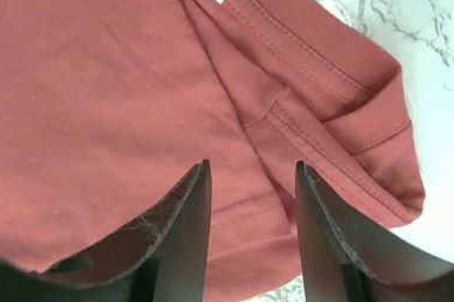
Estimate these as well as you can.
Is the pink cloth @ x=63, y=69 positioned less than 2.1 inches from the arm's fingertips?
No.
